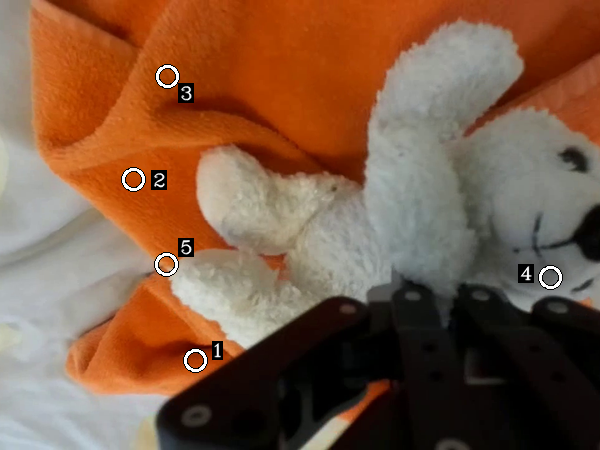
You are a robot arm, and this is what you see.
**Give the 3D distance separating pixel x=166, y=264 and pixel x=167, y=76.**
3.8 inches

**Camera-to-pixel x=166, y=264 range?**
9.6 inches

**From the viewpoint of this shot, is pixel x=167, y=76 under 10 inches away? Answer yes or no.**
yes

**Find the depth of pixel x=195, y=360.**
12.4 inches

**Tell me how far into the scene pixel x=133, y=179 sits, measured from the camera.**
9.0 inches

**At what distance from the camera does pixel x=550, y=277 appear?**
5.8 inches

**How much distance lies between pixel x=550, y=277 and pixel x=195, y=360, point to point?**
9.4 inches

